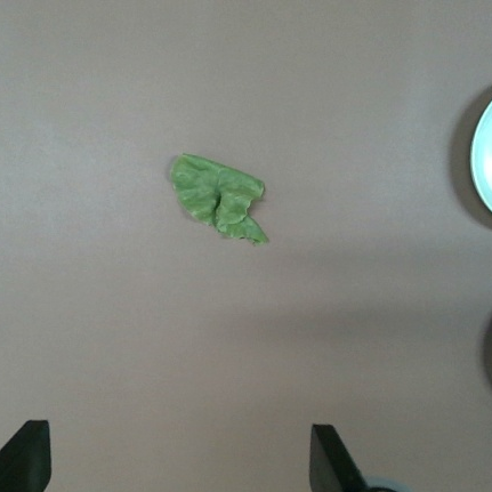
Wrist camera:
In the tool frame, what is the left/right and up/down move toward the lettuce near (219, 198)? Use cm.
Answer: 2.3 right and 12.9 up
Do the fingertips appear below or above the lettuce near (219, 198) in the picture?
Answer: below
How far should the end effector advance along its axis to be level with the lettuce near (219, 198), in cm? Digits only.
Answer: 40.9
